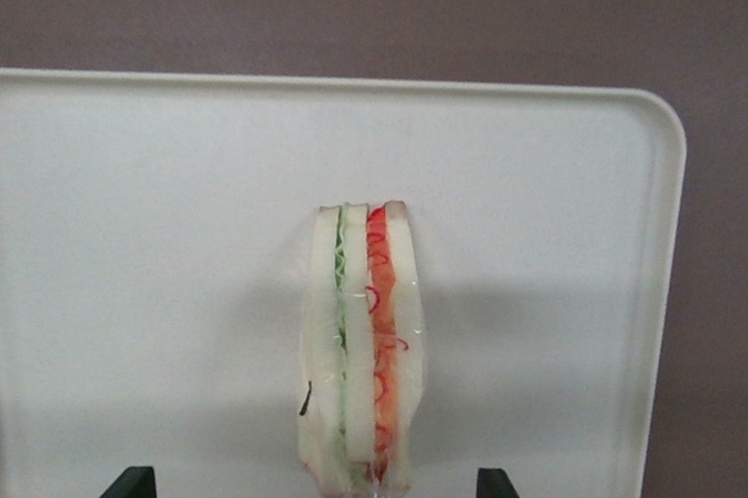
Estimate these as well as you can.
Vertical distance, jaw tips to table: 5.5 inches
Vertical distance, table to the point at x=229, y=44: 0.0 inches
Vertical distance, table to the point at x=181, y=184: 0.0 inches
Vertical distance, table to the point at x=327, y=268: 1.2 inches
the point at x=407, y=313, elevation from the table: 2.0 inches
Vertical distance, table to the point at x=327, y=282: 1.5 inches
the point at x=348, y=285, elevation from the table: 1.6 inches
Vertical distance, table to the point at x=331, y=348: 2.5 inches
